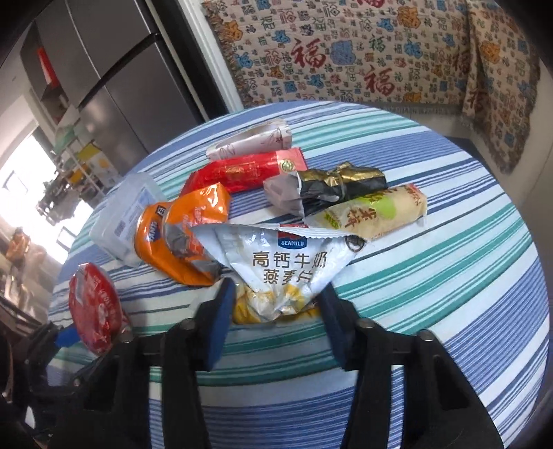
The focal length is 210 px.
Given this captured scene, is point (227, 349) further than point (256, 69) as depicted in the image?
No

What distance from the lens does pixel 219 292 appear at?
0.100 m

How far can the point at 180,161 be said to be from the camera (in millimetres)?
293

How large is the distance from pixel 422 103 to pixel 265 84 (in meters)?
0.615

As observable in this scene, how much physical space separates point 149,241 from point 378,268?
0.165 metres

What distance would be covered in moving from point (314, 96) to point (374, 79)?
0.238 m

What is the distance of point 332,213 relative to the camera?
135 mm

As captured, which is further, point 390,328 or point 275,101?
point 275,101

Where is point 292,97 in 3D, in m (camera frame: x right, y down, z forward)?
(0.066, -0.497, 0.700)

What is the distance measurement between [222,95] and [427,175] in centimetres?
76.8

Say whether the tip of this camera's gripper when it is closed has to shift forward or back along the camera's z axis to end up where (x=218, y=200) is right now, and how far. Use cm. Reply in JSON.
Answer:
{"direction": "forward", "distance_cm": 4.3}

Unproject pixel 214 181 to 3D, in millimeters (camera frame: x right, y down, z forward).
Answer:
(-56, -43, 189)

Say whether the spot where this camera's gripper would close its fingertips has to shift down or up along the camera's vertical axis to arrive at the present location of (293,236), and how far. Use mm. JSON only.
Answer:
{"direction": "up", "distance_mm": 32}

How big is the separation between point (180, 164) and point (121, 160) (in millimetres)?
1250

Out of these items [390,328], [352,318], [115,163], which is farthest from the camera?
[115,163]

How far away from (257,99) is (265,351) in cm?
85.1

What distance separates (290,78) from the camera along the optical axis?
0.635 metres

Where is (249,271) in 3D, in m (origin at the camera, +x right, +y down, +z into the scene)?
(-0.013, 0.023, 0.108)

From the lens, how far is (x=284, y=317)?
0.124m

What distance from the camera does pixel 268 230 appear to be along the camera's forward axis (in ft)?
0.359

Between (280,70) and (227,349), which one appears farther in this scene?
(280,70)

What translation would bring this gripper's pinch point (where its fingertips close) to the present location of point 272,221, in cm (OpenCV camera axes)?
(-0.3, -4.2, 4.3)

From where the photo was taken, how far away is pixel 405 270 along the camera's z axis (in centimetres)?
11.9

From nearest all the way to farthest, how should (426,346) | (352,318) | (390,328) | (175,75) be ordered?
(426,346) → (352,318) → (390,328) → (175,75)

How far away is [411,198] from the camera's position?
0.418ft

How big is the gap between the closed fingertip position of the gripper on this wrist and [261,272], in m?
0.027

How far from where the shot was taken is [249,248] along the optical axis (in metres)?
0.110
